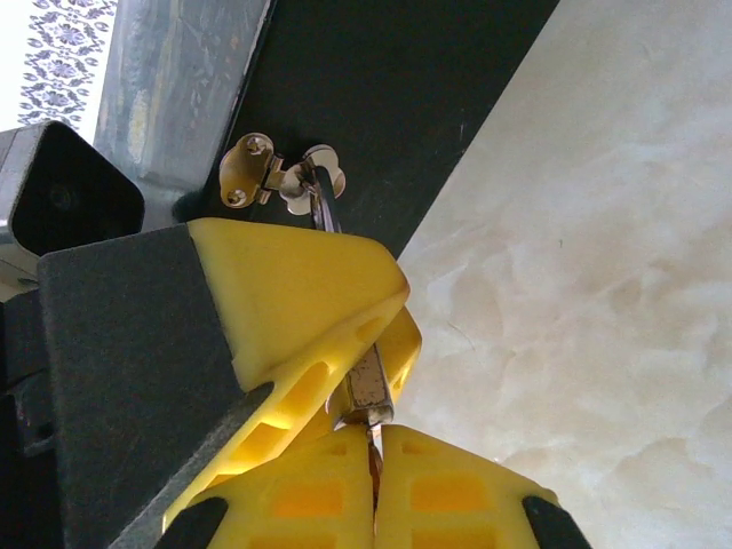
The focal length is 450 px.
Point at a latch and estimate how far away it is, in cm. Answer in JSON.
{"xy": [249, 170], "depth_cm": 11.1}
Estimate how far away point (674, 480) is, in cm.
10.8
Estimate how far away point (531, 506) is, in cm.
6.1
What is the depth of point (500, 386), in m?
0.146
